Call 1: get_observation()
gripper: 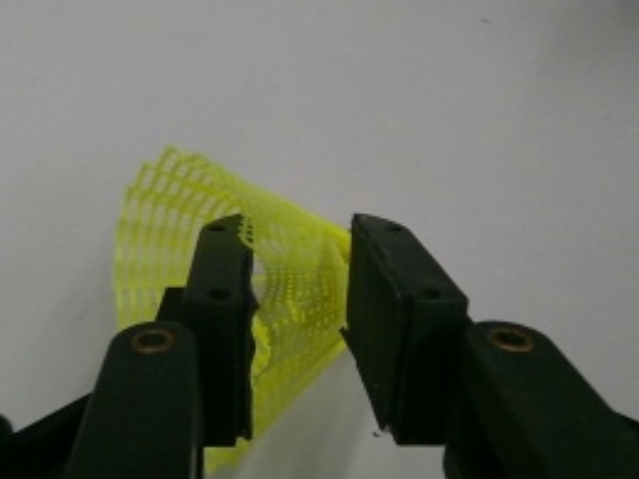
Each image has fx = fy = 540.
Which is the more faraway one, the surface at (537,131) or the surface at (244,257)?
The surface at (537,131) is further away.
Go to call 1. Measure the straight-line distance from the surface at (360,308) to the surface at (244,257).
Straight line: 2.4 centimeters.
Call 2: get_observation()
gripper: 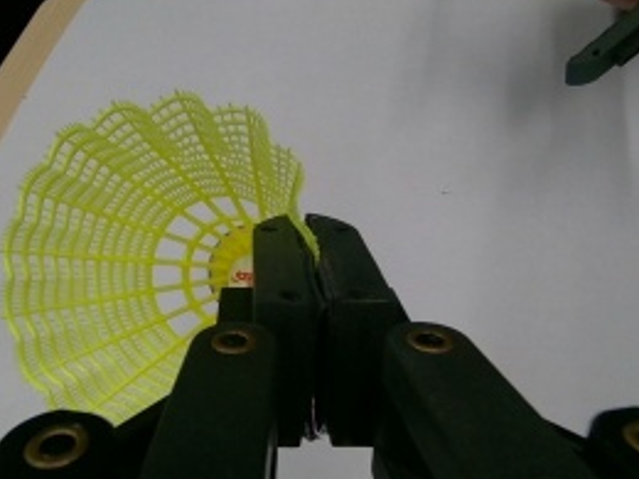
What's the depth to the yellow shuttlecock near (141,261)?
Around 16.3 centimeters.
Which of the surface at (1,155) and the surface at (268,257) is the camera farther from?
The farther one is the surface at (1,155).
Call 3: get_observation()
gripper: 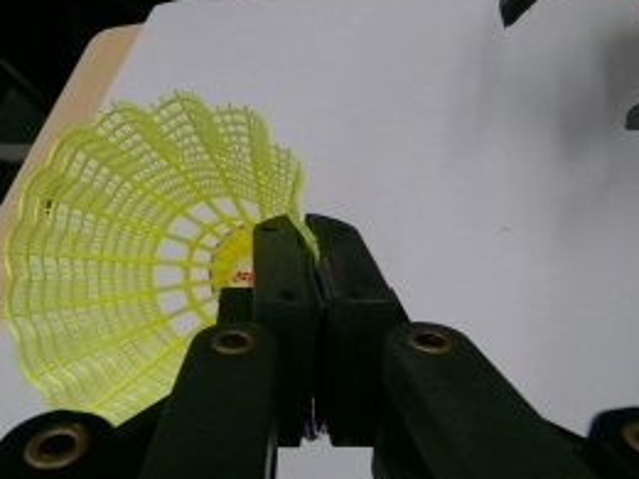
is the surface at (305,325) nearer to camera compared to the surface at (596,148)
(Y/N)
Y
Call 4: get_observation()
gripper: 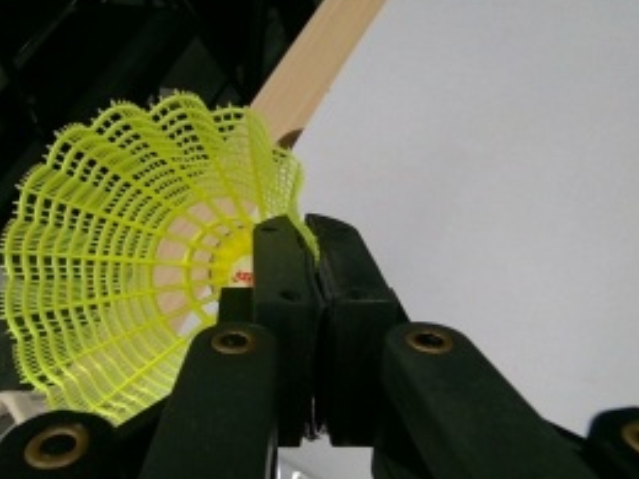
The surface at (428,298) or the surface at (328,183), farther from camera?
The more distant is the surface at (328,183).
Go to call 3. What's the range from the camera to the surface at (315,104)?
The depth is 45.0 centimeters.
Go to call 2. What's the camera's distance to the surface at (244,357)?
Maybe 7.1 centimeters.
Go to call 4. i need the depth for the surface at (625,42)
46.1 centimeters from the camera.
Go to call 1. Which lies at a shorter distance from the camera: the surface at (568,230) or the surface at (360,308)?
The surface at (360,308) is closer to the camera.
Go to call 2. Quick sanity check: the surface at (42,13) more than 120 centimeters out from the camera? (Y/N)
N
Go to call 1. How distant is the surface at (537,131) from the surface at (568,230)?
~4.3 centimeters
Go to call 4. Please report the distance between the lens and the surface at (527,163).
That's 42.1 centimeters.
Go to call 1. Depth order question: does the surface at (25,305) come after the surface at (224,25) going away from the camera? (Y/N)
N
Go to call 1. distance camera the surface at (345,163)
Roughly 18.5 centimeters.
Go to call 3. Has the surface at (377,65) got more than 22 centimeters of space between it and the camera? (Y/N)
Y
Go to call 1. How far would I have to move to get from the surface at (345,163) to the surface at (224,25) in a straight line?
About 7.6 centimeters.
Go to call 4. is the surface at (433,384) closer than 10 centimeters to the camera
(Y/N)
Y
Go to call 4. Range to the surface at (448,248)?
It's roughly 39.7 centimeters from the lens.
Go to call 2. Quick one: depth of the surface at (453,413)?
The depth is 6.1 centimeters.
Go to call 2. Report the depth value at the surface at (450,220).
I'd say 32.4 centimeters.
